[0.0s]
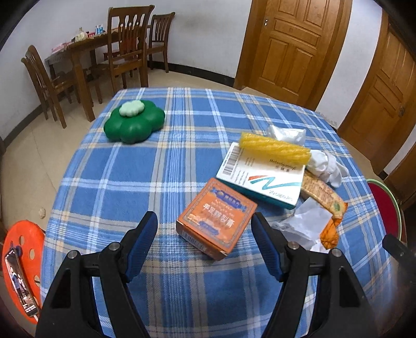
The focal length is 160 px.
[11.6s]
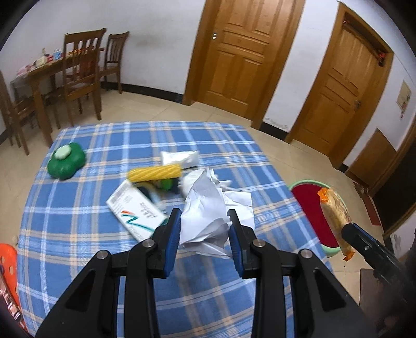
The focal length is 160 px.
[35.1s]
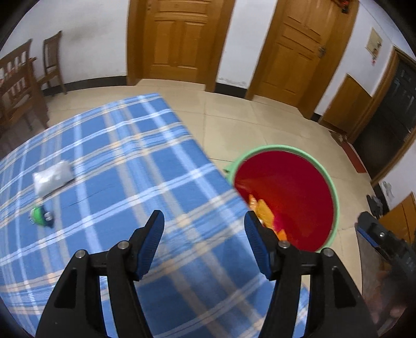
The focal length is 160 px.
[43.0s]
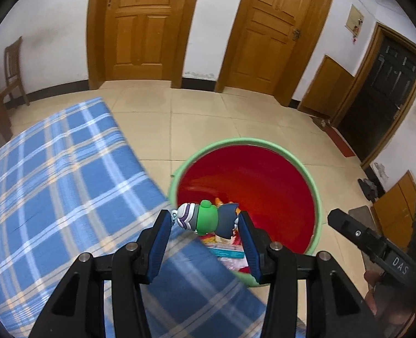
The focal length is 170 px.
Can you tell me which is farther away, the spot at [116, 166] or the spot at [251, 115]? The spot at [251, 115].
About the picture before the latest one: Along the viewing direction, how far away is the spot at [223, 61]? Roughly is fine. Approx. 129 centimetres.
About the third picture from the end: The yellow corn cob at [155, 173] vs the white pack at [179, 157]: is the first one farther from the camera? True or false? False.
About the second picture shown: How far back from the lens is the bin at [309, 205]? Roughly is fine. Approx. 45 centimetres.
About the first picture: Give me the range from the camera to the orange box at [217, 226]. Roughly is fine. Approx. 11 centimetres.
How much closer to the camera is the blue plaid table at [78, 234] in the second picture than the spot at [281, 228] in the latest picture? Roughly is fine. 16 centimetres.
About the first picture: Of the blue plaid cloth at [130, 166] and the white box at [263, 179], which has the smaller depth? The white box.
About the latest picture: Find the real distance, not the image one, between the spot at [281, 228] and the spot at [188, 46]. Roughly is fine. Approx. 155 centimetres.
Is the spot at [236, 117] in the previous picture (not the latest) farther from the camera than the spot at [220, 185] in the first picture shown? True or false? True.
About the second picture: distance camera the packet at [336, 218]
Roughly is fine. Approx. 12 centimetres.
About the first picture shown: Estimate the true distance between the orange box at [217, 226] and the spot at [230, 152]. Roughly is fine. Approx. 9 centimetres.
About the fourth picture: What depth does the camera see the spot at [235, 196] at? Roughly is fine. Approx. 42 centimetres.
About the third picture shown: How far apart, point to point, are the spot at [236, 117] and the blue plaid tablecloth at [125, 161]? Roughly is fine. Approx. 129 centimetres.
